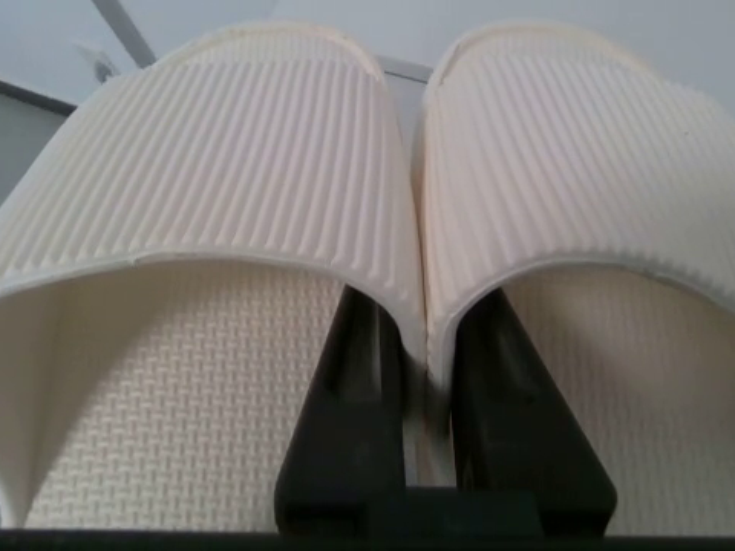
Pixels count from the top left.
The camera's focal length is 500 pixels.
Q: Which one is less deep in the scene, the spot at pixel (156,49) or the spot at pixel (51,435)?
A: spot at pixel (51,435)
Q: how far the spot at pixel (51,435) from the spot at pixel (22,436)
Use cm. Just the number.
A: 1.0
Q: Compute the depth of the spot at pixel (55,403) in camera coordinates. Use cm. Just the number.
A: 17.0
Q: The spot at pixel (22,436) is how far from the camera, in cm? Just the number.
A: 17.0
